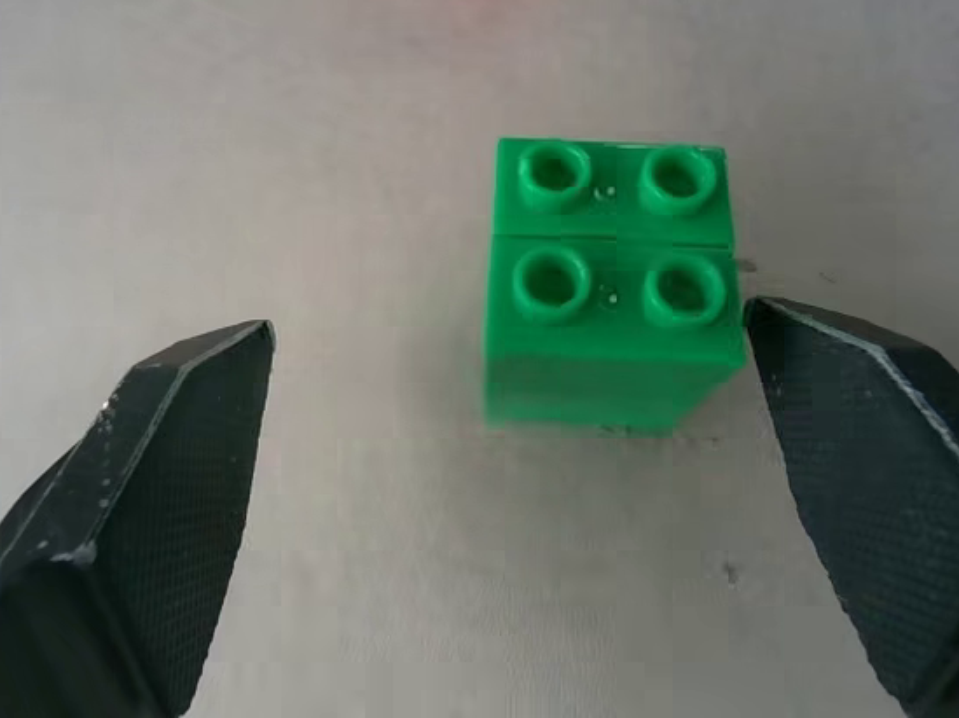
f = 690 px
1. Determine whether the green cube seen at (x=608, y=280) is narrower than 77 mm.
yes
